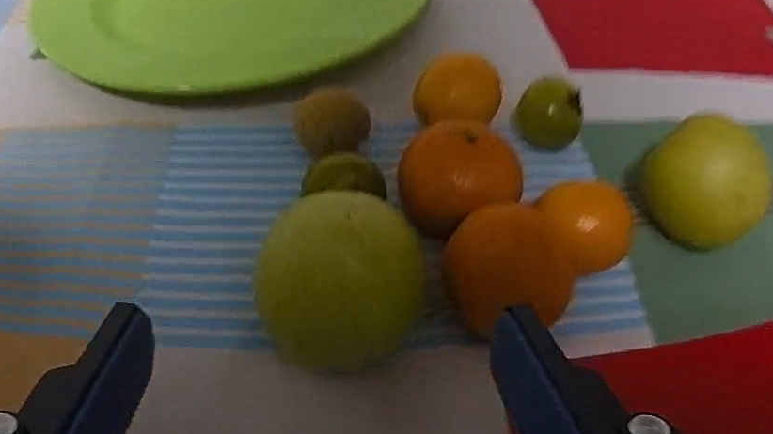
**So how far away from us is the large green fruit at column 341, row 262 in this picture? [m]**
Approx. 0.139 m.

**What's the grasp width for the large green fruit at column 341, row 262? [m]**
Approx. 0.044 m.

